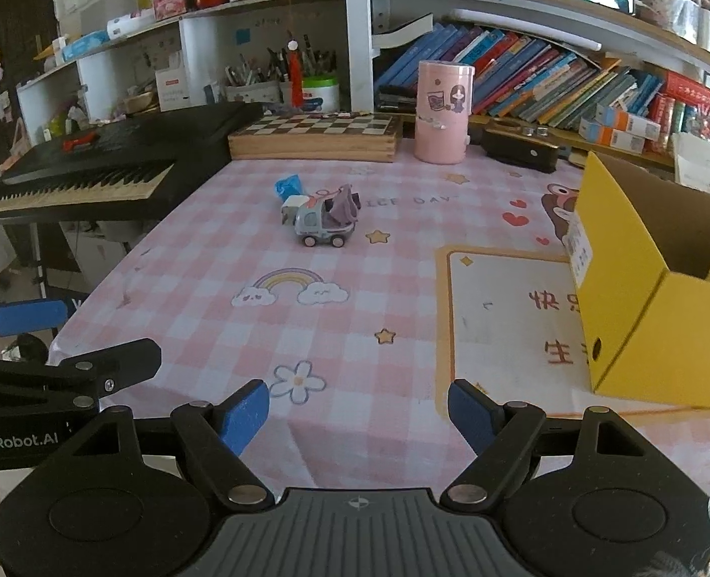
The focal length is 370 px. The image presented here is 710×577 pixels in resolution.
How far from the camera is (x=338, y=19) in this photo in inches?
29.79

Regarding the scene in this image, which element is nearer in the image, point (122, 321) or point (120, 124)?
point (122, 321)

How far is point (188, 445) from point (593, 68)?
2.812 ft

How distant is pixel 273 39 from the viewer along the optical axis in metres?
0.82

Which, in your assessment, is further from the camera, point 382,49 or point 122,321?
point 382,49

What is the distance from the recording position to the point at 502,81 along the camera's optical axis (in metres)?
0.63

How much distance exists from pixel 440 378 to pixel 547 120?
2.175 feet

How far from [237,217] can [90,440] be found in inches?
16.22

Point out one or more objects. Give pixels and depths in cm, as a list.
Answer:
- open yellow box [666, 290]: 16.1 cm

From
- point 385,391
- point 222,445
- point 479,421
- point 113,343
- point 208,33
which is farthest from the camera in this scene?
point 208,33

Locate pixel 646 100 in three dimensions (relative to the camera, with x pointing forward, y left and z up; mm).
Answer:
(543, -622, 409)

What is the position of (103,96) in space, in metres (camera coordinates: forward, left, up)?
(0.821, 0.750, 0.577)

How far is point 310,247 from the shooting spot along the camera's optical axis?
38.3cm

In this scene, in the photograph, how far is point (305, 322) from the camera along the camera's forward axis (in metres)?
0.30

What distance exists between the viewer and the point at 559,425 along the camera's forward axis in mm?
81

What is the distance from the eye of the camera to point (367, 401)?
243mm

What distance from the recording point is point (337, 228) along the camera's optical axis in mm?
372

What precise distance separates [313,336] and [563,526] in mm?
254
